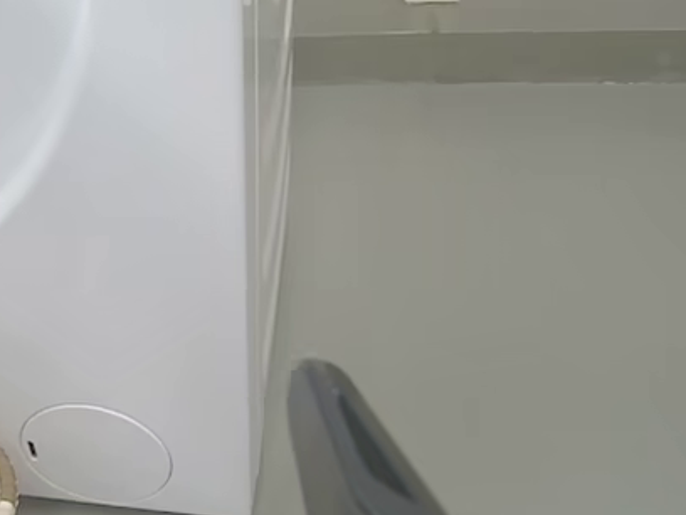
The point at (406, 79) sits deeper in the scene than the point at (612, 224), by 11 inches.
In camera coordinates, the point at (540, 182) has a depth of 41 inches.
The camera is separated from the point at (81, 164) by 16 inches.
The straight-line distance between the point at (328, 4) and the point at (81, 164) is 36 inches.
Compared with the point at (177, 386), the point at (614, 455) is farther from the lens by 8 inches.
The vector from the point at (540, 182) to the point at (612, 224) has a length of 4 inches.
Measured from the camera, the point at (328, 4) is 50 inches away.
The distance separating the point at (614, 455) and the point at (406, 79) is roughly 26 inches.
